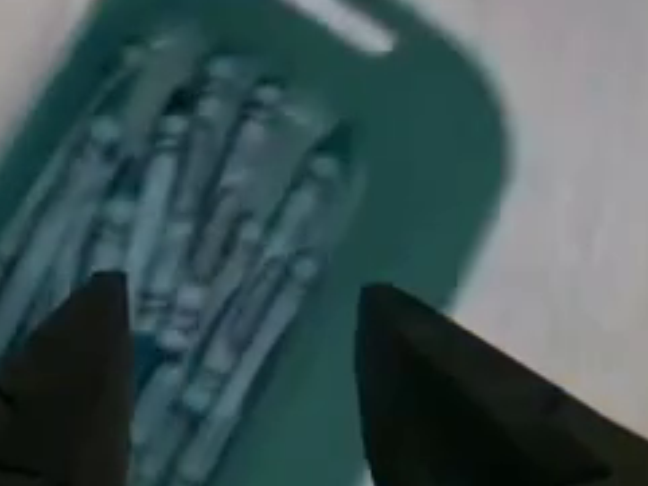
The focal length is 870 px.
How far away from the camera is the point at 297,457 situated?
21.4 centimetres

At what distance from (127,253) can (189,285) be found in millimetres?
19

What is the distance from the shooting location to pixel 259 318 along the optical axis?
0.784 feet

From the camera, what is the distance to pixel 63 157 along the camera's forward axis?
0.714ft

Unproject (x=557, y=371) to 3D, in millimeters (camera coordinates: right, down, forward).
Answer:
(70, 39, 286)

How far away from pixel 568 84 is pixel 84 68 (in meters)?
0.160

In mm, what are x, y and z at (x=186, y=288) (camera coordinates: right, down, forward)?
(-37, 12, 231)

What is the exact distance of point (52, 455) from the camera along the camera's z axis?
61 millimetres

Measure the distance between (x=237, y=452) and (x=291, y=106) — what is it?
97mm

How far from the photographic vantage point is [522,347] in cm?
28.2

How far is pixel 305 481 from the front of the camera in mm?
205

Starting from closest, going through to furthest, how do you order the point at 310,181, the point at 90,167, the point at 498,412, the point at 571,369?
the point at 498,412, the point at 90,167, the point at 310,181, the point at 571,369

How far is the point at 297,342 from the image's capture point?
0.794ft

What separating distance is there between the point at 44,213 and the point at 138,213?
2.5 centimetres

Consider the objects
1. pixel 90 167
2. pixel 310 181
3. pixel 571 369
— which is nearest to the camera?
pixel 90 167

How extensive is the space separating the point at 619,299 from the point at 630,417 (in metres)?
0.037

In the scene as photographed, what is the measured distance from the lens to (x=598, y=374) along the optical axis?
0.956ft

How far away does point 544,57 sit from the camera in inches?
11.36

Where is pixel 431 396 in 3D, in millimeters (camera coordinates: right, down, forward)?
(9, 14, 83)

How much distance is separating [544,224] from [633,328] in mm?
45

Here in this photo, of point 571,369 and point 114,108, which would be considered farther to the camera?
point 571,369

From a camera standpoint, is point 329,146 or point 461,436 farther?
point 329,146

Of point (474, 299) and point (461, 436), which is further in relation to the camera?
point (474, 299)
